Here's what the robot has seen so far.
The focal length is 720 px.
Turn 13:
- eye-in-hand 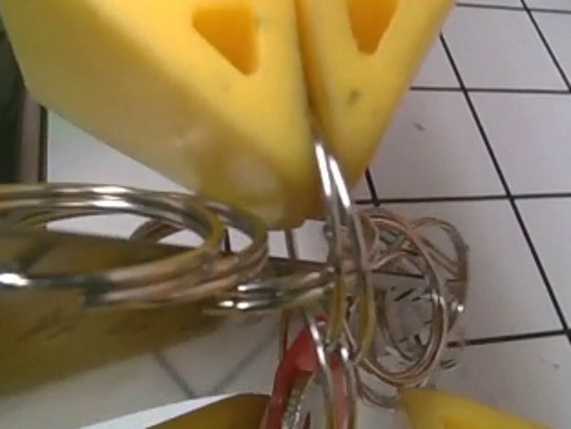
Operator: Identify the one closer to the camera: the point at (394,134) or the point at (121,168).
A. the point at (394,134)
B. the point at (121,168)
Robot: B.
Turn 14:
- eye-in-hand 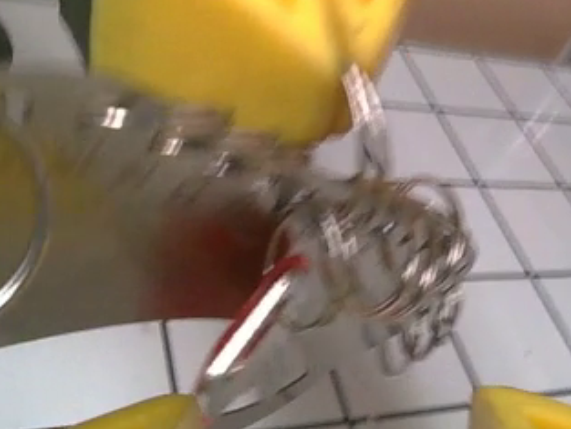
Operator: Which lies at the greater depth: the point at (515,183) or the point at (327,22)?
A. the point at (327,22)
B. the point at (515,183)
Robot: B.
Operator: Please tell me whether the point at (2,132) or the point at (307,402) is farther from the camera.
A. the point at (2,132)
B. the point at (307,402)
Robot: B.
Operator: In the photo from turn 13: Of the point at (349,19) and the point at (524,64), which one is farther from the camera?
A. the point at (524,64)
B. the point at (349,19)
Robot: A.
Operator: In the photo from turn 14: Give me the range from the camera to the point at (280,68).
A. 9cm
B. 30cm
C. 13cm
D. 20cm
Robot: A.
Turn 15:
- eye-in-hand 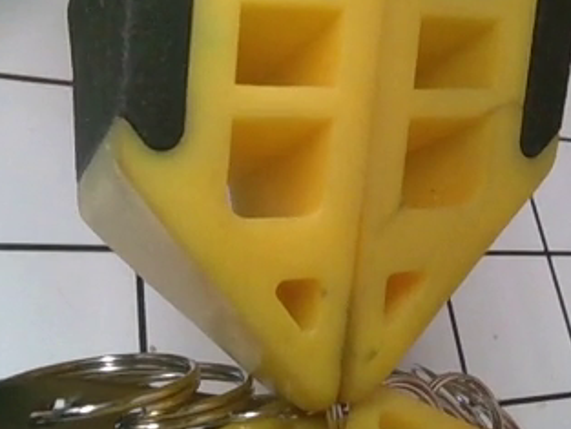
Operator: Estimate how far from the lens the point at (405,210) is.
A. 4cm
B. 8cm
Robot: B.
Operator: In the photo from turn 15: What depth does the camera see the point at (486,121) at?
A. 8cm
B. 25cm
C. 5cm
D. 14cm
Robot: A.
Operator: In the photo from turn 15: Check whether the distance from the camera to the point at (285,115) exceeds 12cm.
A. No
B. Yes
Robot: A.
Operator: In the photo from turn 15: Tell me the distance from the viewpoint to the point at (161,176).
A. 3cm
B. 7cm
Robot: B.
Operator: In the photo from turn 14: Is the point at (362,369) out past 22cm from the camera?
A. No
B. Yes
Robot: B.
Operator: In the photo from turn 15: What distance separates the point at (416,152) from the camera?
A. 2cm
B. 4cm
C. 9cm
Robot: C.
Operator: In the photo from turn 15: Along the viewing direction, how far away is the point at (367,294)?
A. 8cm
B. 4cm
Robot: A.
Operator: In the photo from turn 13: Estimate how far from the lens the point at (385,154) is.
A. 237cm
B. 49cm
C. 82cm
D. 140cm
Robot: B.
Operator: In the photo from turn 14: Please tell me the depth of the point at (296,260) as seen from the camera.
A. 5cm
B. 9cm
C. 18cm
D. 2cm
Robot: B.
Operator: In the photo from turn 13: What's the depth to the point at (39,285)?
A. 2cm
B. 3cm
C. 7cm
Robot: C.
